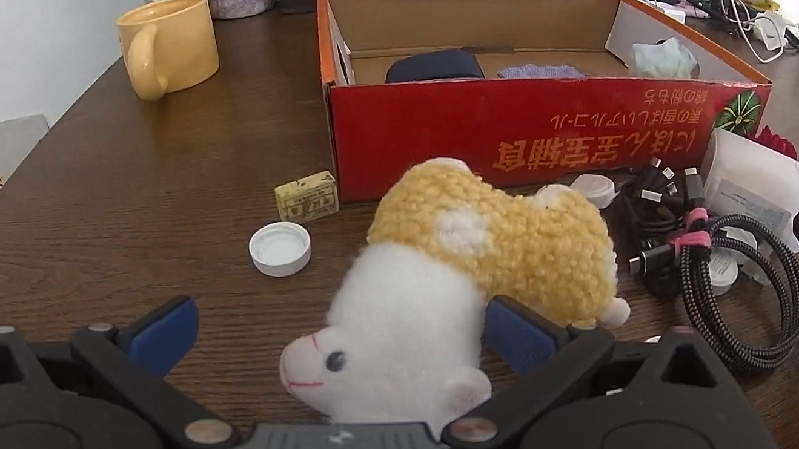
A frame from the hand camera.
Measuring each object's horizontal distance from the right edge of the image, which is farther, the plush toy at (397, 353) or the yellow mug?
the yellow mug
Should the operator aim the camera further right or left to frame the yellow mug in the middle?
left
Suppose you tipped the photo onto its side so its top edge faced right. Which of the yellow mug or the plush toy would sit nearer the left edge?
the plush toy
Suppose you trimmed away the left half of the picture. Would most of the white cap at (279, 247) remain?
no
Is it false that the yellow mug is closer to the camera than the small yellow block at (309, 197)?
yes
